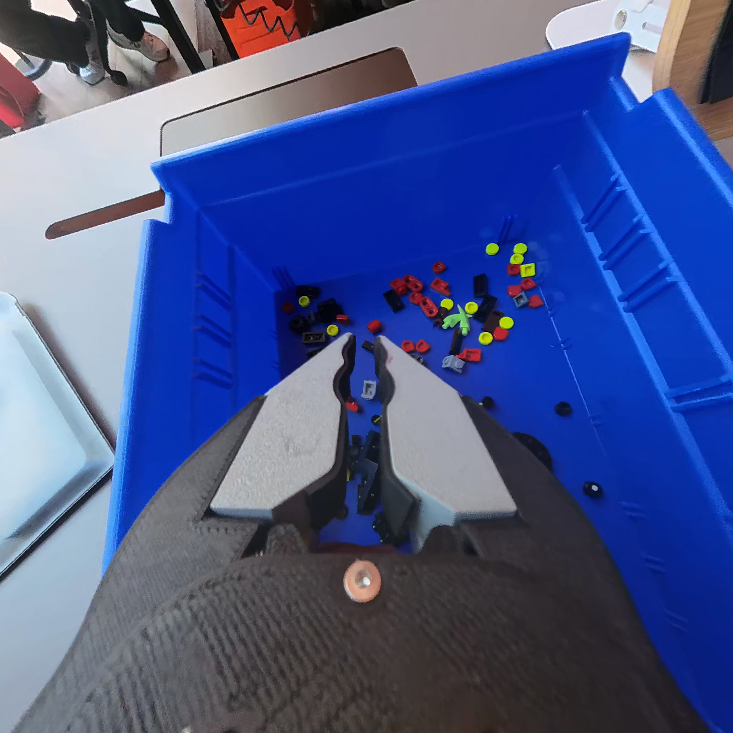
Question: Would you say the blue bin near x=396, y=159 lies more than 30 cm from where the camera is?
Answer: no

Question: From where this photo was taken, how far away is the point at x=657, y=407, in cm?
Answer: It's roughly 13.2 cm from the lens.

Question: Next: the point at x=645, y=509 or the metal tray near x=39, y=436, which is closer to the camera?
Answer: The point at x=645, y=509, by the look of it.

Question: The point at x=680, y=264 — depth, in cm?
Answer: Roughly 11.5 cm from the viewpoint.

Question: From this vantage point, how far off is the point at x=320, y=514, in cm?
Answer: Around 7.2 cm.

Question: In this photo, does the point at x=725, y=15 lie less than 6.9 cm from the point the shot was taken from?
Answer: no

